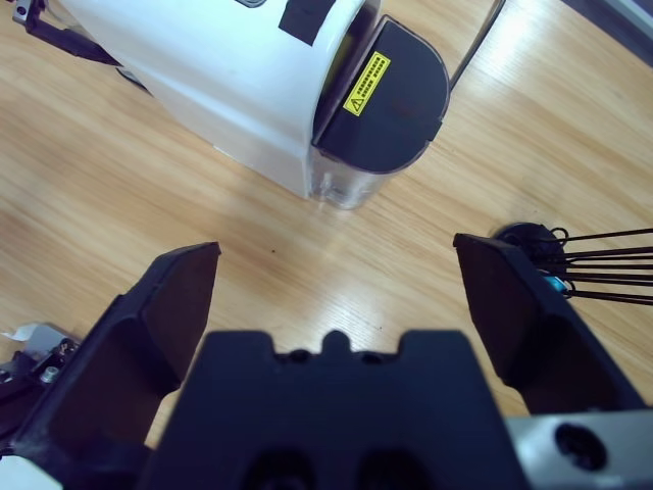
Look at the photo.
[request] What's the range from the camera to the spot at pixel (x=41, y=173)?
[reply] Roughly 34.1 centimetres
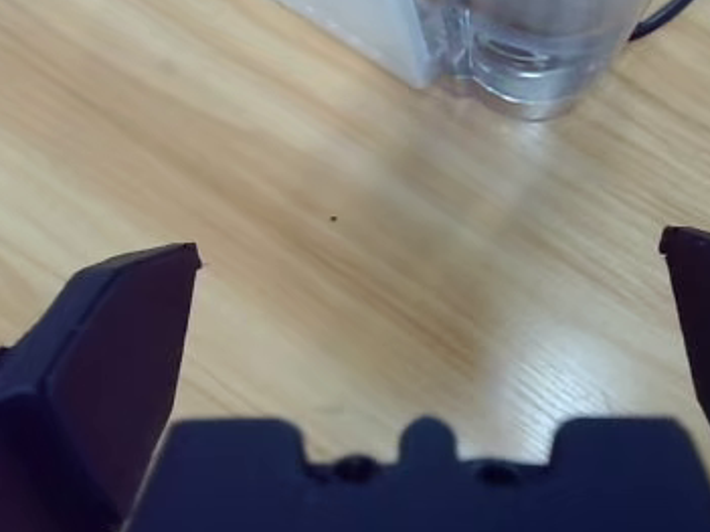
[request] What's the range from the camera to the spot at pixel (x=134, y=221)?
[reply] Roughly 31.3 centimetres
